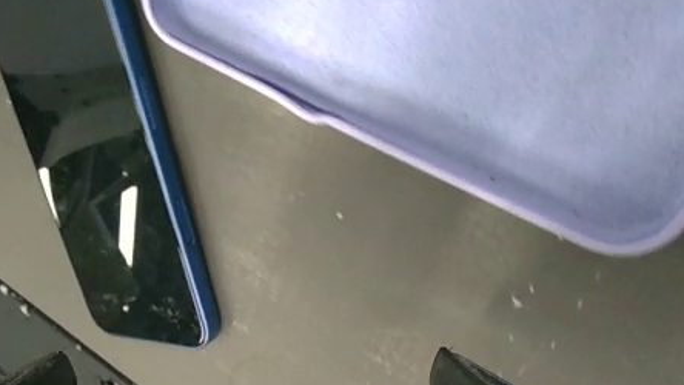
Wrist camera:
1. With 270 millimetres more along my pointing direction, would I still be short of the phone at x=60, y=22? Write 1 for yes and 0 for no.
0
2. Should the end effector go left or right so it's aligned with the phone? Reply in plain English.
To line up with the phone, the gripper must shift left.
